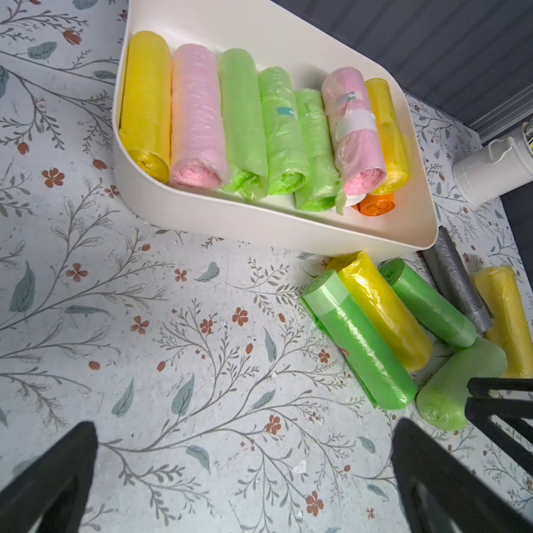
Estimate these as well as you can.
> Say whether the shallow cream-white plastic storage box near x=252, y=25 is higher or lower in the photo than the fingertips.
higher
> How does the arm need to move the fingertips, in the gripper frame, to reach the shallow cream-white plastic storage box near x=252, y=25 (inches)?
right by 0.5 inches, then up by 6.5 inches, then forward by 14.4 inches
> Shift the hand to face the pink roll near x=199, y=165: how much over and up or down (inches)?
left by 1.5 inches, then up by 1.7 inches
